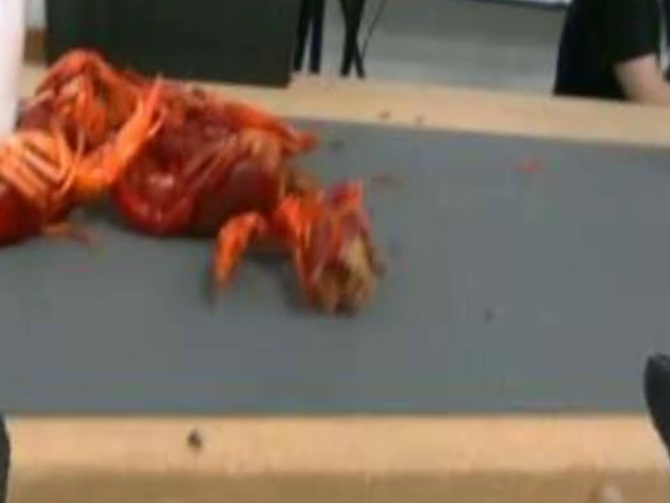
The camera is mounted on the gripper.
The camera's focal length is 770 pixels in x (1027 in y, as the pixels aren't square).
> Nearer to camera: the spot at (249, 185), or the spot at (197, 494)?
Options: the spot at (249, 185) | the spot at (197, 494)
the spot at (197, 494)
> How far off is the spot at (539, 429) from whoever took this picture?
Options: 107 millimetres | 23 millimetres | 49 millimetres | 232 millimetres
232 millimetres
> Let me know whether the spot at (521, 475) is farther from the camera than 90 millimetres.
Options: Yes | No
Yes
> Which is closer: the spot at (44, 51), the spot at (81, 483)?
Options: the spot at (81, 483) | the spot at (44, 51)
the spot at (81, 483)
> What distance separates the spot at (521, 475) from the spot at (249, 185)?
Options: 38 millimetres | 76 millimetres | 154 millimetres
154 millimetres
